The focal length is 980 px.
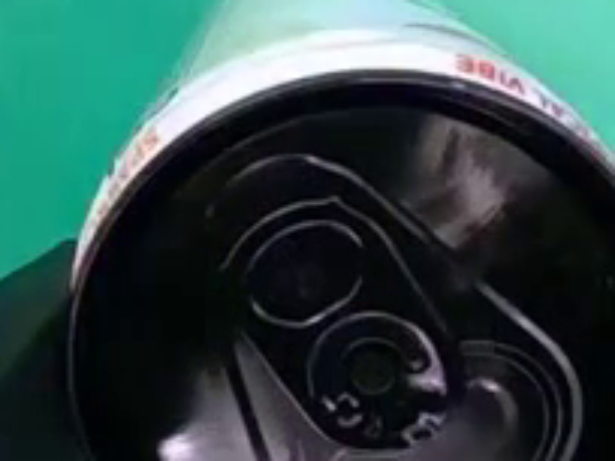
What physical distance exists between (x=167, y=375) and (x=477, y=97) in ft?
0.122

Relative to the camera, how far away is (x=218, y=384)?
91 millimetres

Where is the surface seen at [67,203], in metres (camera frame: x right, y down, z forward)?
(-0.073, -0.009, 0.295)

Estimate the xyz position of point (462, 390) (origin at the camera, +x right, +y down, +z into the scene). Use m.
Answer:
(0.014, 0.014, 0.091)

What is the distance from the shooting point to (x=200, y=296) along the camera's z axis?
0.089 meters

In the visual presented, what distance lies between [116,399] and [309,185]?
2.6 centimetres

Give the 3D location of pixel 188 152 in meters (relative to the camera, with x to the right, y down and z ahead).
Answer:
(-0.010, -0.007, 0.084)

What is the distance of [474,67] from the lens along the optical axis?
0.278 feet

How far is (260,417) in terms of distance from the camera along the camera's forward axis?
9.1cm

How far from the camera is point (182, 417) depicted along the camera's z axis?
0.298 ft

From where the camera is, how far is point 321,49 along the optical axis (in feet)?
0.284

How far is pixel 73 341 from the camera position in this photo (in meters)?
0.087

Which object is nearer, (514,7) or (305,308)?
(305,308)

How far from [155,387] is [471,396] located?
0.094 feet

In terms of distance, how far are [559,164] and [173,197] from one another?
0.111 feet

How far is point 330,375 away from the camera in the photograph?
0.090m

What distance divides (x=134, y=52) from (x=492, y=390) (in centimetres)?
21.7

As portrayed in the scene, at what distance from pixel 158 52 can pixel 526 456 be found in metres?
0.216

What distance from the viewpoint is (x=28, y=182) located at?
0.972ft
